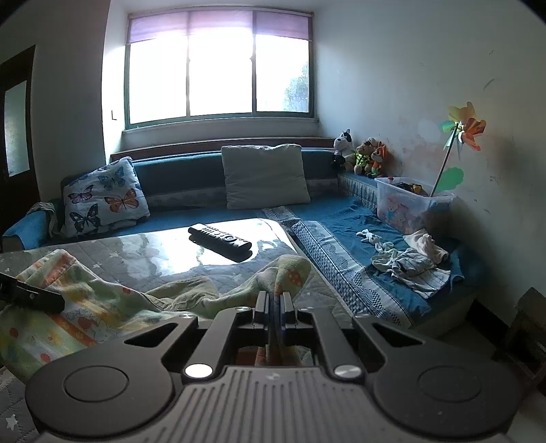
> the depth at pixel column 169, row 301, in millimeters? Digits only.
245
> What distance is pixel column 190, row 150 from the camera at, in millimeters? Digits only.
2083
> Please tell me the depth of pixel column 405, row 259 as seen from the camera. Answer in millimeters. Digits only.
923
